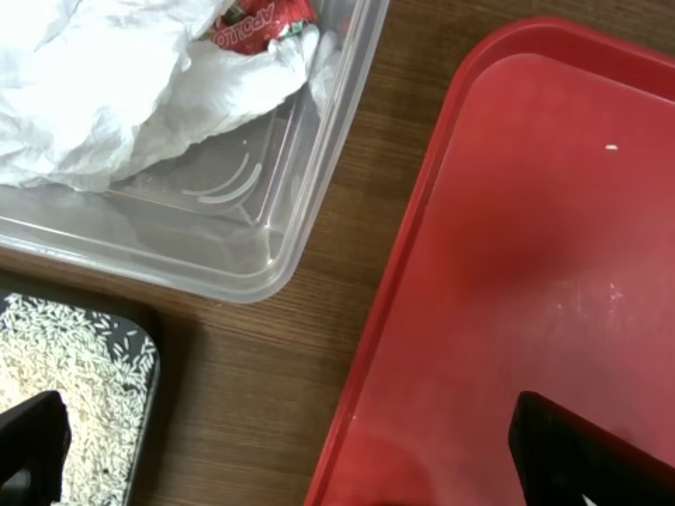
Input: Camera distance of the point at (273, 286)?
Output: Close to 0.152 meters.
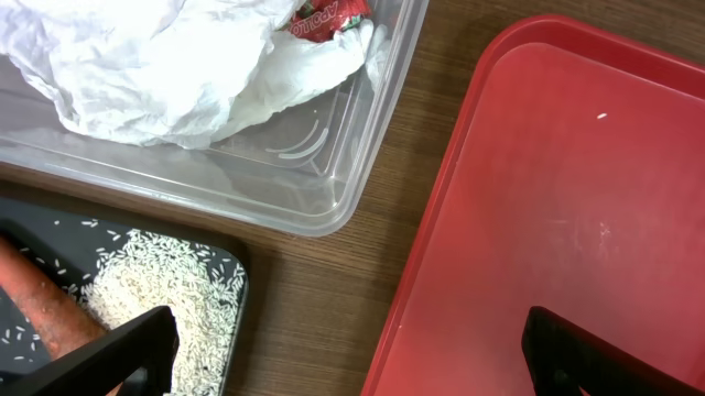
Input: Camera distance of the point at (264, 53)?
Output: Close to 0.175 meters.
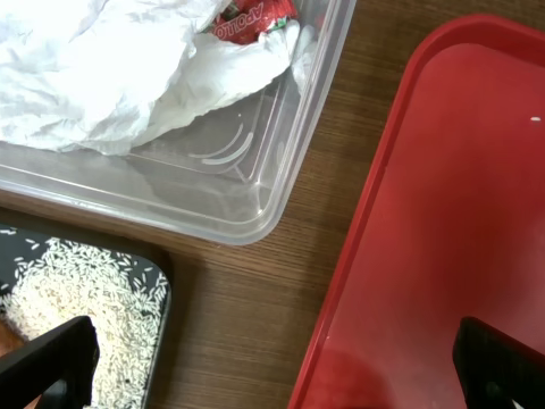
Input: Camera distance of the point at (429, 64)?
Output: Close to 0.242 meters.
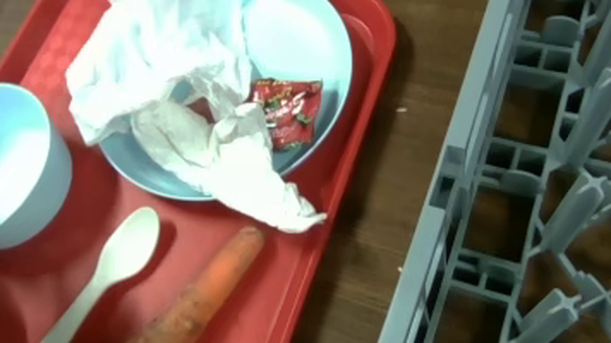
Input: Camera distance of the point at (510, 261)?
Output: Close to 0.294 meters.
